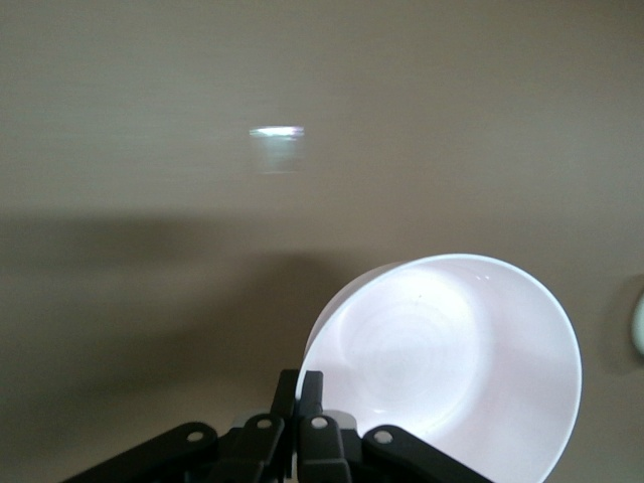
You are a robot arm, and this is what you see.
**Question:** Point to the pink bowl. Don't guess: give 'unknown' if it isn't shown.
**Answer:** (443,372)

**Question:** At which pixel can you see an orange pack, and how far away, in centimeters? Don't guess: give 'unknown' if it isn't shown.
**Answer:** unknown

